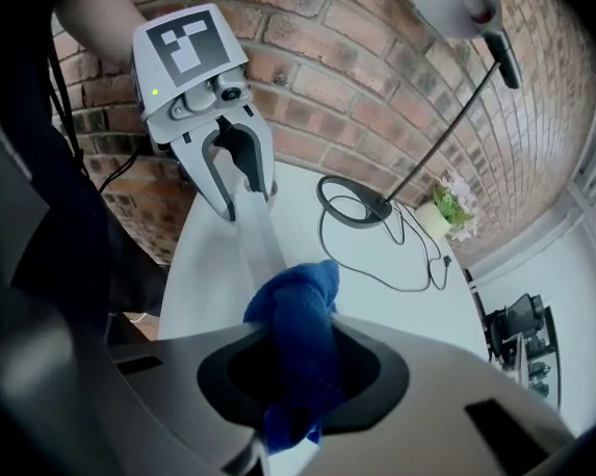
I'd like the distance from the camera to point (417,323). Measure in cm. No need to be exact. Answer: 22 cm
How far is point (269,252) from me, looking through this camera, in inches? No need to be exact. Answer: 6 in
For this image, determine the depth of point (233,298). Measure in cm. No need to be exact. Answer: 15 cm
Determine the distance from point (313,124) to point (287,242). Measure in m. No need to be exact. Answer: 0.23 m
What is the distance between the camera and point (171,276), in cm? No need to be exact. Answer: 14 cm
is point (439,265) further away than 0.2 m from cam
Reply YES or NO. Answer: YES
